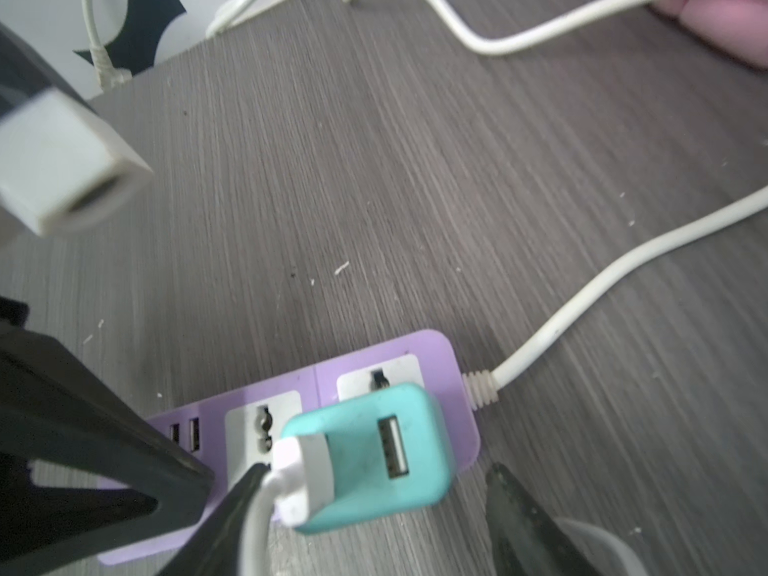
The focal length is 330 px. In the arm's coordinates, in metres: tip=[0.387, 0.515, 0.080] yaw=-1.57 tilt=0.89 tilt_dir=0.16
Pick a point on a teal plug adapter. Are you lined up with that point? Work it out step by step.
Teal plug adapter: pixel (383, 429)
Where the gripper would land, going straight down: (392, 478)
Gap right in the image ~ 0.002 m
Gap up in the image ~ 0.011 m
Image right, in the arm's axes = (cos(yaw), sin(yaw)) = (cos(-1.57), sin(-1.57)) = (0.001, -1.000)
Image up, in the arm's axes = (-sin(yaw), cos(yaw)) = (1.000, 0.001)
Move = gap right * image right + gap up * image up = 0.002 * (0.001, -1.000) + 0.011 * (1.000, 0.001) = (0.011, -0.002) m
Goal = tip + move = (0.387, 0.515) + (0.011, -0.002) = (0.398, 0.513) m
Distance to move = sqrt(0.011**2 + (-0.002)**2) = 0.011 m
Lined up (within 0.02 m)? 0.011 < 0.02, so yes
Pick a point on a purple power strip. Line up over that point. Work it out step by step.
Purple power strip: pixel (314, 380)
Where the gripper would land, going straight down: (392, 478)
Gap right in the image ~ -0.036 m
Gap up in the image ~ 0.030 m
Image right, in the arm's axes = (cos(yaw), sin(yaw)) = (cos(-1.57), sin(-1.57)) = (0.001, -1.000)
Image up, in the arm's axes = (-sin(yaw), cos(yaw)) = (1.000, 0.001)
Move = gap right * image right + gap up * image up = -0.036 * (0.001, -1.000) + 0.030 * (1.000, 0.001) = (0.030, 0.036) m
Goal = tip + move = (0.387, 0.515) + (0.030, 0.036) = (0.417, 0.551) m
Distance to move = sqrt(0.030**2 + 0.036**2) = 0.047 m
Already lined up (within 0.02 m)? 0.047 >= 0.02, so no
